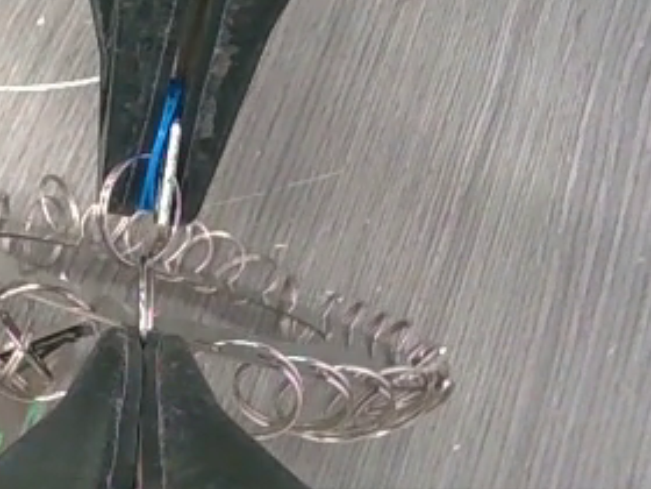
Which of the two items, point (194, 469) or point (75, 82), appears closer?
point (194, 469)

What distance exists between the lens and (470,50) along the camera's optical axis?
34.9cm

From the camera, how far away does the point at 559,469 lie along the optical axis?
0.315 m

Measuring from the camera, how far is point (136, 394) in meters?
0.112

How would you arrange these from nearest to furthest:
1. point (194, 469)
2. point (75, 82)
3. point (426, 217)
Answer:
1. point (194, 469)
2. point (75, 82)
3. point (426, 217)

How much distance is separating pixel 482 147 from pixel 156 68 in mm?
218

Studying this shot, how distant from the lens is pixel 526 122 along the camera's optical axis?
0.347 meters

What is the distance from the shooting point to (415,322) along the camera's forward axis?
1.031 ft

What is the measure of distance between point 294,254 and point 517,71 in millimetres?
112

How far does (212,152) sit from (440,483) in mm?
188

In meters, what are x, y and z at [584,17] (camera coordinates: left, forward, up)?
(-0.095, 0.366, 0.085)

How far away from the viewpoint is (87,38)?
30.9 centimetres

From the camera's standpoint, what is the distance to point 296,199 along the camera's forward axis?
0.314 metres

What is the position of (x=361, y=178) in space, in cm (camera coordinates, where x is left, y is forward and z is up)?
(-1.1, 32.3, 2.3)

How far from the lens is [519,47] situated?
1.163 ft

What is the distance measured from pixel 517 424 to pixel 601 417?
0.030 m

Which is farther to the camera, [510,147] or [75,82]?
[510,147]

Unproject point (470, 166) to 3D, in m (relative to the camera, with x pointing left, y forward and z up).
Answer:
(-0.049, 0.336, 0.027)

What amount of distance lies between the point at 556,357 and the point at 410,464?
2.52 inches

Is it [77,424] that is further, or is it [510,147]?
[510,147]

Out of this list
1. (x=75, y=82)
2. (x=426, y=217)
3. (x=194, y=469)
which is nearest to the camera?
(x=194, y=469)

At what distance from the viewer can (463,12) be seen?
352 millimetres

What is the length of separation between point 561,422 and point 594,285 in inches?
1.96
